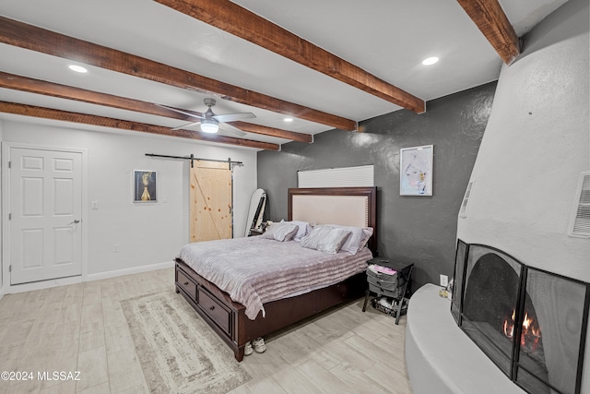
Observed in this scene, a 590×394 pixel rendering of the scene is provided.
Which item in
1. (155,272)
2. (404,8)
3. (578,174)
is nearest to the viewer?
(578,174)

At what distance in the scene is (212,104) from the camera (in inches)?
117

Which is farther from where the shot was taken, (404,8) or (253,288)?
(253,288)

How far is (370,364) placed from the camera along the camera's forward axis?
2127 mm

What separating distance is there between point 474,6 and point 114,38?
2231mm

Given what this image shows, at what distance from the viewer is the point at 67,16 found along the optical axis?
1.55 meters

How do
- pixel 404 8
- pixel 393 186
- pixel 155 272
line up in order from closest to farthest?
pixel 404 8 → pixel 393 186 → pixel 155 272

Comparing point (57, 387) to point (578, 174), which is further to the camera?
point (57, 387)

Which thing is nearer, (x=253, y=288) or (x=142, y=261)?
(x=253, y=288)

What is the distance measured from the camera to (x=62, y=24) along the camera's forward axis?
5.34ft

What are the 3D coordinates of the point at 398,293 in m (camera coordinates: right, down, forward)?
(1.18, 1.10, 2.87)

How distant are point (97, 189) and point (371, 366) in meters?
4.73

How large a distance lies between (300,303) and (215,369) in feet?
3.18

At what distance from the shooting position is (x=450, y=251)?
282cm

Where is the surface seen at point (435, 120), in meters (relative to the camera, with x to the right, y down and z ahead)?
(1.64, -0.89, 2.95)

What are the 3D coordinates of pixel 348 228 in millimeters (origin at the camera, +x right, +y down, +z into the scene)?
(756, 440, 3537)

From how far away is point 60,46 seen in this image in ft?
5.66

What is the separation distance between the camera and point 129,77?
2.34 m

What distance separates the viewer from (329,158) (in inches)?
174

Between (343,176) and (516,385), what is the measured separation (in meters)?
3.12

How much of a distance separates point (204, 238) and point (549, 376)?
5.12 meters

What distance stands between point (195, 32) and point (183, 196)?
12.7ft

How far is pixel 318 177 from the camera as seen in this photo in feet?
15.0
